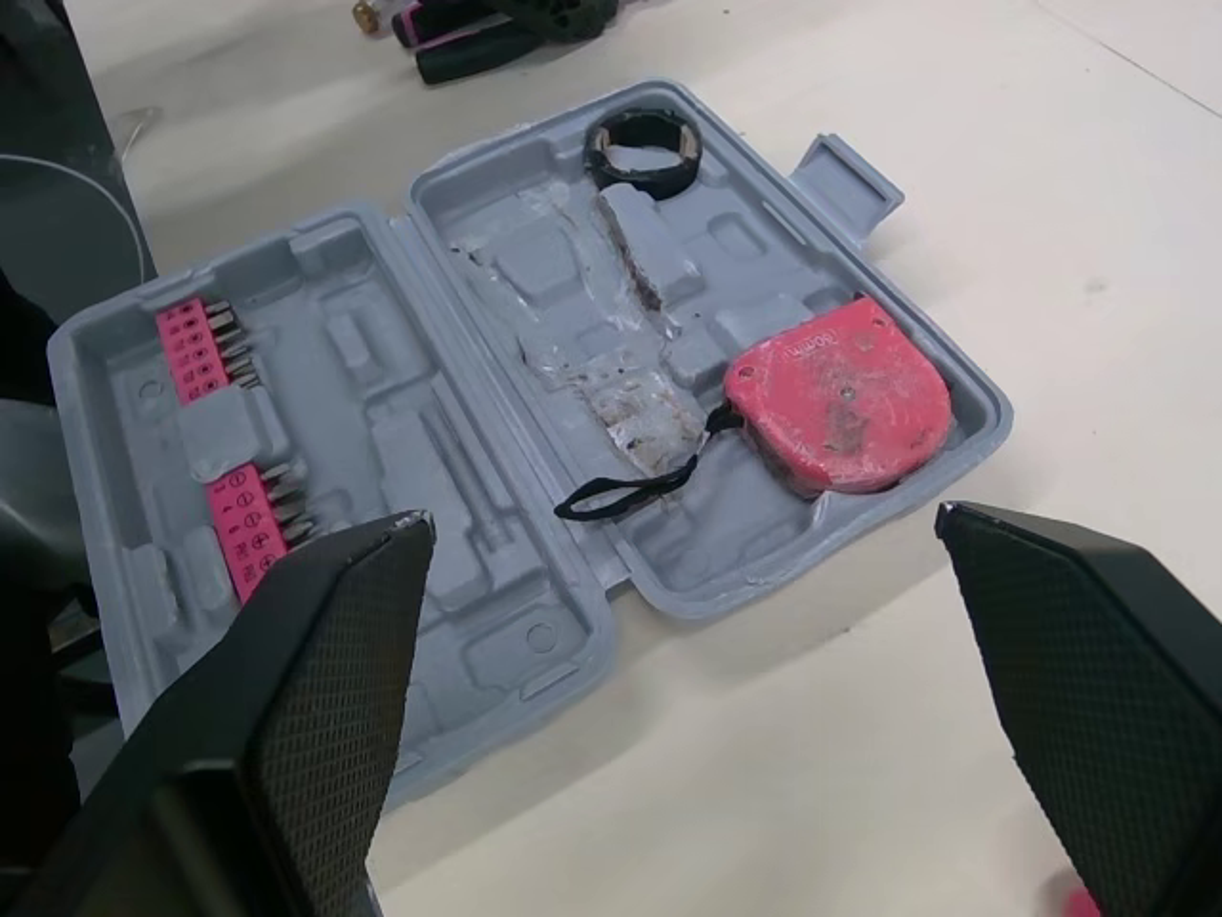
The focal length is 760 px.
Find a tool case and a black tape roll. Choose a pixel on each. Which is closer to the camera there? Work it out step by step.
Tool case: at (451, 352), depth: about 24.3 cm
Black tape roll: at (663, 128), depth: about 29.7 cm
Depths: 24.3 < 29.7
Closer: tool case
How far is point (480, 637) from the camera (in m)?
0.20
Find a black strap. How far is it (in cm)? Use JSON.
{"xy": [722, 419], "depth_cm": 22.4}
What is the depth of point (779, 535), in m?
0.21
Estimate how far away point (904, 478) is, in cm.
21.0
